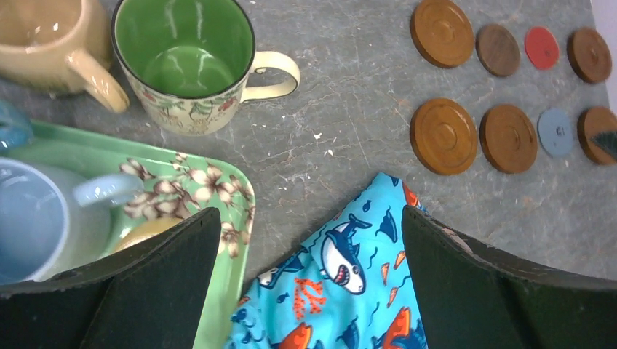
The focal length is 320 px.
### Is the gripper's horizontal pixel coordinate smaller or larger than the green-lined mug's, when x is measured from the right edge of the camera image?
smaller

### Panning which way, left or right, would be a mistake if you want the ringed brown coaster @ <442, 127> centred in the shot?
left

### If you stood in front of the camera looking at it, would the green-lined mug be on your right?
yes

